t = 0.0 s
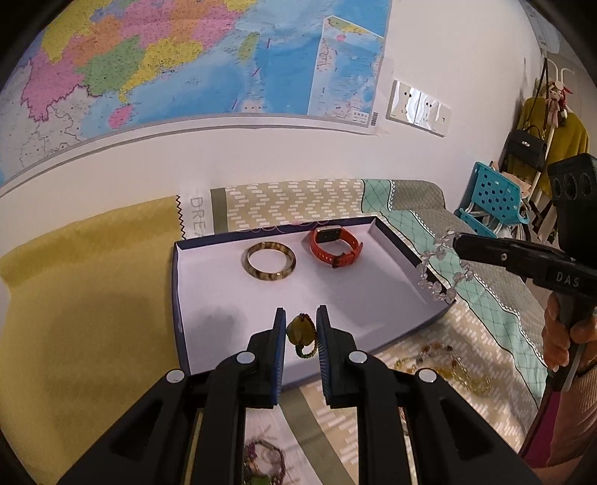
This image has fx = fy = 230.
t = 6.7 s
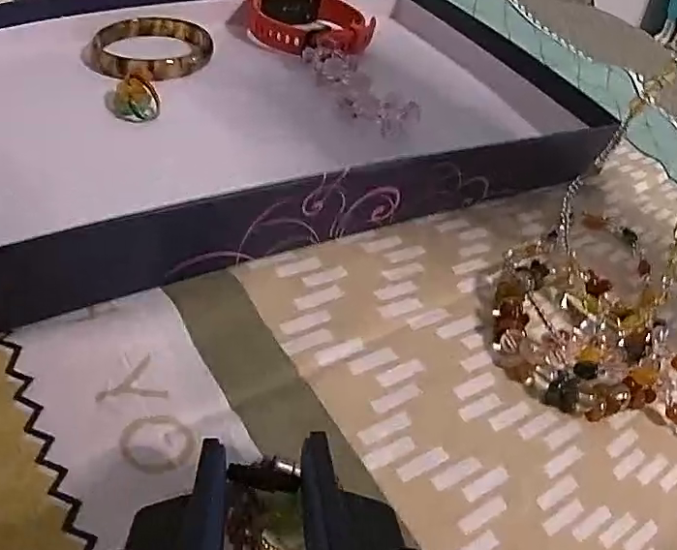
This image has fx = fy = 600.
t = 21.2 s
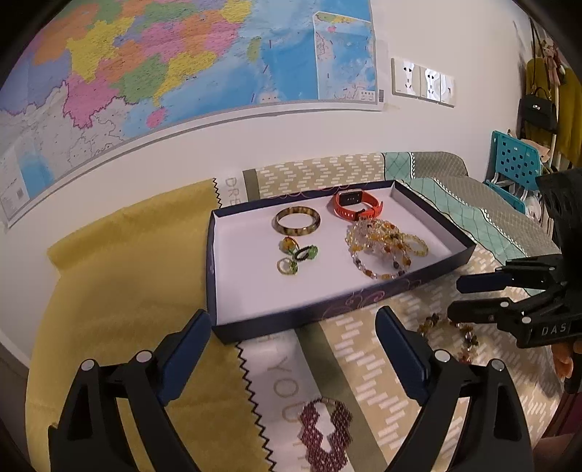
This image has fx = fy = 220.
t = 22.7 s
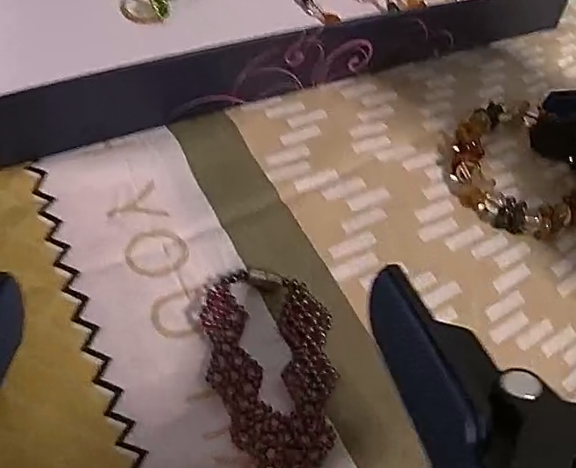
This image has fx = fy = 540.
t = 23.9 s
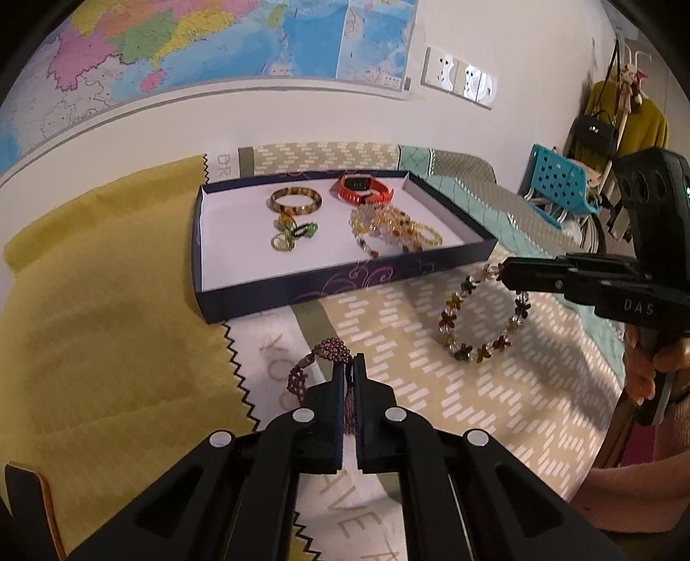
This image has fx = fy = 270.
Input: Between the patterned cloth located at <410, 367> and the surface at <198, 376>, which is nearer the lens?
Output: The surface at <198, 376>
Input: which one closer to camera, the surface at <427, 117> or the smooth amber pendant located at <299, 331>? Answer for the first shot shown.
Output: The smooth amber pendant located at <299, 331>
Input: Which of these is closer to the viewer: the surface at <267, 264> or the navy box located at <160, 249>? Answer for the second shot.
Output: The navy box located at <160, 249>
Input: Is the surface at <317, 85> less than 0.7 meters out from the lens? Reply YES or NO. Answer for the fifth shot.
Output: YES
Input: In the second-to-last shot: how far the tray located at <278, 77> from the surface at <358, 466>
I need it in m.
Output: 0.135 meters
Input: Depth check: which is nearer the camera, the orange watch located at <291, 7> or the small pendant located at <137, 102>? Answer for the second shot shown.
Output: The small pendant
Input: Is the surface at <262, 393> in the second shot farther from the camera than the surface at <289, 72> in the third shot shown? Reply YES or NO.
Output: NO
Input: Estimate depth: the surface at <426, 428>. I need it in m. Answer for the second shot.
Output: 0.160 meters
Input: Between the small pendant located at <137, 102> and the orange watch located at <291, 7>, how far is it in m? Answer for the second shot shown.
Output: 0.138 meters
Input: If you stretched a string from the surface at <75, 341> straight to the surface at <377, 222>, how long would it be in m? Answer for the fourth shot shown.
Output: 0.100 meters
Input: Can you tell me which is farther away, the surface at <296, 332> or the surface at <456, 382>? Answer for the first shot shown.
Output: The surface at <456, 382>
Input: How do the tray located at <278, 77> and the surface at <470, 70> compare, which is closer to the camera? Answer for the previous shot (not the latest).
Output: The tray located at <278, 77>
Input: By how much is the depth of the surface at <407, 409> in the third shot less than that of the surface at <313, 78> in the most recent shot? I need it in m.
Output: 0.181 meters
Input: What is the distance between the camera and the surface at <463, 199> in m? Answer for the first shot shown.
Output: 0.748 meters
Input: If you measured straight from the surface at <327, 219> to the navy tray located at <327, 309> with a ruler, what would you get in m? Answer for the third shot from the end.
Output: 0.156 meters
